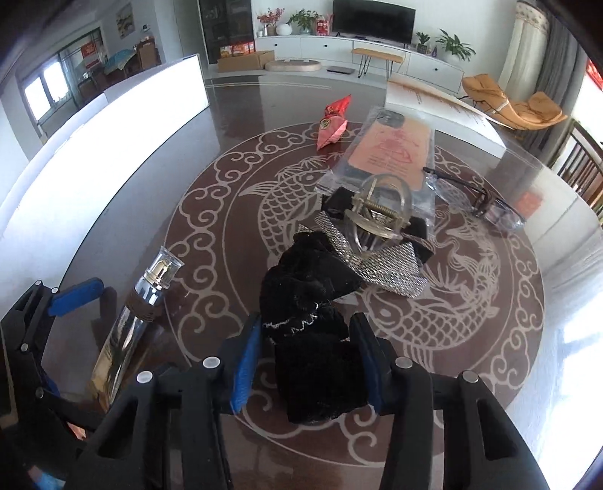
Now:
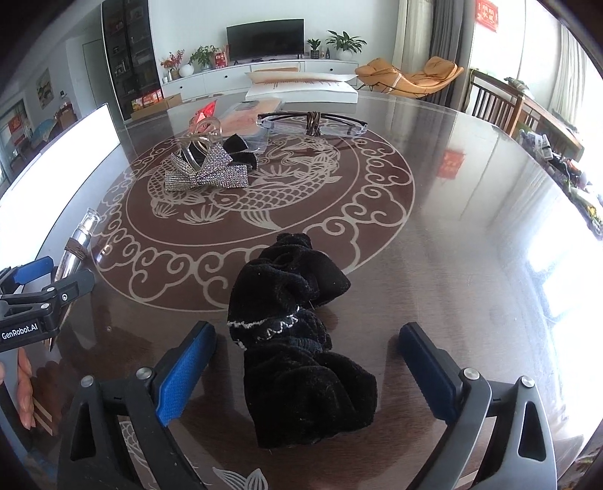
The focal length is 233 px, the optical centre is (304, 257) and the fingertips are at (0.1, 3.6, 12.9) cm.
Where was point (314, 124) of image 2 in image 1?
[483, 207]
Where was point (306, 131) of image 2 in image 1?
[471, 208]
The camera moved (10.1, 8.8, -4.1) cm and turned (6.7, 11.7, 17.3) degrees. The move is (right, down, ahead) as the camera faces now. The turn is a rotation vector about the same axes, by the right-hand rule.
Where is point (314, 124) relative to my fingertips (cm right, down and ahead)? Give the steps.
In image 1: (483, 207)
Lens distortion: too large to triangulate
Depth ≈ 24.3 cm
Right of the camera ≈ 1.1 cm
Down from the camera ≈ -15.7 cm
Offset = (right, down, depth) - fingertips = (1.1, -15.7, 24.3) - (0.1, 3.6, 12.9) = (1.0, -19.3, 11.4) cm
Is that point where the fingertips would close? no
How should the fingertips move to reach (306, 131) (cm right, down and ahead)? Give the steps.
In image 1: (471, 208)
Lens distortion: too large to triangulate
Depth ≈ 25.3 cm
Right of the camera ≈ 0.2 cm
Down from the camera ≈ -15.3 cm
Offset = (right, down, depth) - fingertips = (0.2, -15.3, 25.3) - (0.1, 3.6, 12.9) = (0.1, -18.9, 12.4) cm
Is that point where the fingertips would close? no
